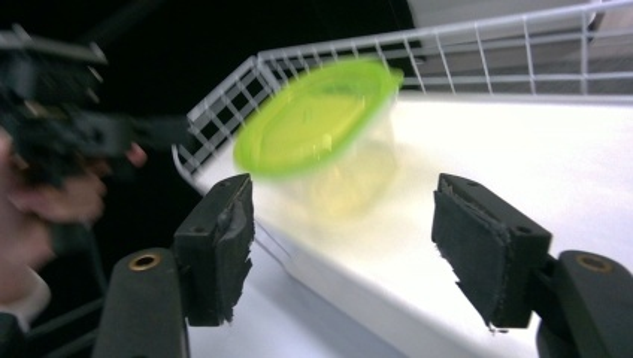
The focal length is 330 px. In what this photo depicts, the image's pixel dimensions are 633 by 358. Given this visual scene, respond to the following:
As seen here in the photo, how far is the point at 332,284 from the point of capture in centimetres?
40.3

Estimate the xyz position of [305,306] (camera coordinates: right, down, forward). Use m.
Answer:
(-0.013, 0.161, 0.408)

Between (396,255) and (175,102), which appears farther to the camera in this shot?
(175,102)

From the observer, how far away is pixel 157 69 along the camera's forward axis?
729 millimetres

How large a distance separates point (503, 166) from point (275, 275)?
33.2 centimetres

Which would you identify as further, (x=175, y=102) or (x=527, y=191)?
(x=175, y=102)

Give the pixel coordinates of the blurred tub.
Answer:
[321,124]

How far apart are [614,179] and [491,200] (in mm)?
357

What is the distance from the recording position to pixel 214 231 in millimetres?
76

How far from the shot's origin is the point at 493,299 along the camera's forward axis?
7.9cm

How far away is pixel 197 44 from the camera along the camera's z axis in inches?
29.43

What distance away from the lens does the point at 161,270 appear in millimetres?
68

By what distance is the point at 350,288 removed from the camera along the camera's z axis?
1.270 ft

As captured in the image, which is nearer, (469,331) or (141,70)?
(469,331)

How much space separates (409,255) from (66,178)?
1.101ft

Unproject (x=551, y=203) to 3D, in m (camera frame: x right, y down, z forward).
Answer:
(0.250, 0.027, 0.342)

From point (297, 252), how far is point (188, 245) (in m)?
0.40

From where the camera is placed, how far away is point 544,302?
7.1cm
